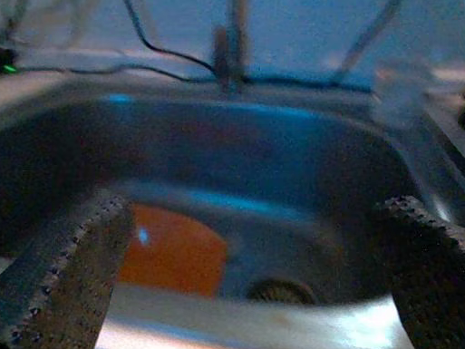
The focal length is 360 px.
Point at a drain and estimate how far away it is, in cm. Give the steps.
Pixel: (276, 290)
Edges: (250, 289), (312, 294)
Span in pixels = √((312 − 250)² + (294 − 289)²) = 62 px
Physical span ≈ 7.8 cm
Distance from the camera = focal length × physical span / span in pixels = 360 × 7.8 / 62 = 45.3 cm
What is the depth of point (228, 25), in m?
0.55
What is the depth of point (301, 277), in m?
0.48
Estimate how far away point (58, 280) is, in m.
0.06
